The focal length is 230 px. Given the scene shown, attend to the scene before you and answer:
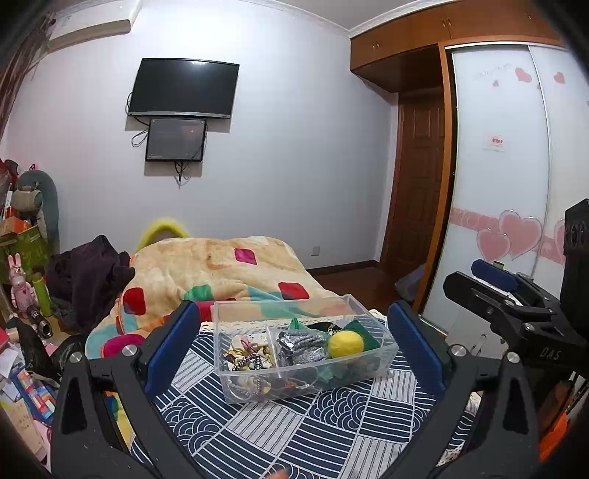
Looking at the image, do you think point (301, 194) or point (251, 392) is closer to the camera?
point (251, 392)

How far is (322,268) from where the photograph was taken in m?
2.141

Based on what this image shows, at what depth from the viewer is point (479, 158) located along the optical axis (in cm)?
91.2

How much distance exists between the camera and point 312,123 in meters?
1.671

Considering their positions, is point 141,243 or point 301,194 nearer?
point 141,243

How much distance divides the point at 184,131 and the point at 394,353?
1496 millimetres

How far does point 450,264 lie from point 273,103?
5.378 feet

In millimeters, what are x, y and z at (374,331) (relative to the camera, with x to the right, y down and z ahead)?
(129, 151, 327)

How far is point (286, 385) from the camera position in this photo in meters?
0.234

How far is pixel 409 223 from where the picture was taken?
6.679ft

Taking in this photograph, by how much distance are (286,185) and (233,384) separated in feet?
5.312

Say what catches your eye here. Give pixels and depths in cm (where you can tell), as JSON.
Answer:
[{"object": "clear plastic bin", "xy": [306, 354]}, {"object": "yellow ball", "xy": [345, 343], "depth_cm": 26.0}]

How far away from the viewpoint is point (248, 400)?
22.7 centimetres

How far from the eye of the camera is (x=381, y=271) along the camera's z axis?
2364mm

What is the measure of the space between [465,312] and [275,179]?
58.46 inches

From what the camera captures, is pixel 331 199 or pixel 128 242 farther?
pixel 331 199

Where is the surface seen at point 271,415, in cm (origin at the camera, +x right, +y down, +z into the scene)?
(-2.9, 21.9, 21.7)

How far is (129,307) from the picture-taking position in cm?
51.1
